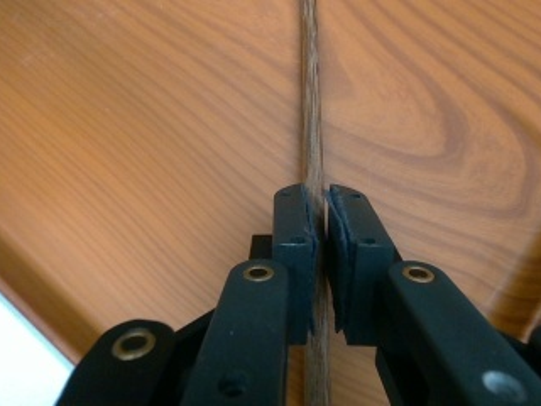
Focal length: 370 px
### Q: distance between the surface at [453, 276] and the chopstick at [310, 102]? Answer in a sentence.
The straight-line distance between the surface at [453, 276] and the chopstick at [310, 102] is 7.6 centimeters.

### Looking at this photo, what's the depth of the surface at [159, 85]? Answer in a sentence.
Seen from the camera, the surface at [159, 85] lies at a depth of 13.1 centimeters.

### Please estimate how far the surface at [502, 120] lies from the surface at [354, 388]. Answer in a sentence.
The real-world distance between the surface at [502, 120] and the surface at [354, 388] is approximately 10.7 centimeters.

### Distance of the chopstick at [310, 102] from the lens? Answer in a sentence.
The camera sees the chopstick at [310, 102] at a depth of 13.0 centimeters.

